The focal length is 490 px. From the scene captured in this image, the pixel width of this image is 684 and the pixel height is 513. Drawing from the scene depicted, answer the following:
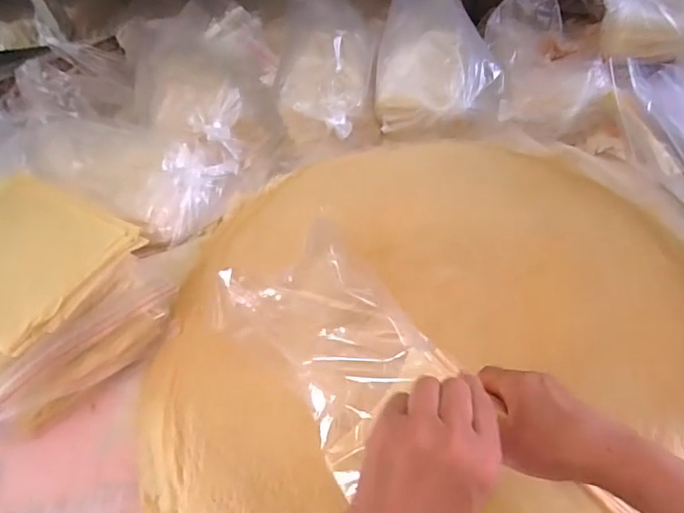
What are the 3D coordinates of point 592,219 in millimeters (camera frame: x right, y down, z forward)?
(287, -42, 515)

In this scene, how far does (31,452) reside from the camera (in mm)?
519

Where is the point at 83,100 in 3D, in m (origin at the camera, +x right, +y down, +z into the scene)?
(-0.382, -0.238, 0.805)

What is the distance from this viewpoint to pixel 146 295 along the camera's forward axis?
0.582m

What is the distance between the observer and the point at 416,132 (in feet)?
2.424

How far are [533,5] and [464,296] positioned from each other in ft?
1.929

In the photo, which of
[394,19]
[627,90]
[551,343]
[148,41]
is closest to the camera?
[551,343]

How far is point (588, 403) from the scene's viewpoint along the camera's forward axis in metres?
0.409

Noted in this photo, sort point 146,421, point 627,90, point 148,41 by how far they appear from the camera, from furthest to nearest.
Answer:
point 148,41 > point 627,90 > point 146,421

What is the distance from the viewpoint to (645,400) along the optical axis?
387 mm

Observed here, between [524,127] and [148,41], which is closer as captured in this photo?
[524,127]

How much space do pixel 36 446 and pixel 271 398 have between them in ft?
0.783

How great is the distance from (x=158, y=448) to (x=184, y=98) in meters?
0.470

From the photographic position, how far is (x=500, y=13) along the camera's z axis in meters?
0.780

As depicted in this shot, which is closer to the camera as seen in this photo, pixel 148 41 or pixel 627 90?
pixel 627 90

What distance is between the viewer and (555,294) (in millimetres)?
474

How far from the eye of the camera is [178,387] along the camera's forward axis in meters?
0.498

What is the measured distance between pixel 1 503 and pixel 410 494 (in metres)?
0.426

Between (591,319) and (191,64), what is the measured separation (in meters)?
0.715

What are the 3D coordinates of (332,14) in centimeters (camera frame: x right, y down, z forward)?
(-1.2, -39.7, 79.2)

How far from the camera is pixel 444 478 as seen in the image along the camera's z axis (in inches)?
9.59

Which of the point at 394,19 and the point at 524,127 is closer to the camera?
the point at 524,127

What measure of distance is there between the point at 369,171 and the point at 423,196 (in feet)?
0.322
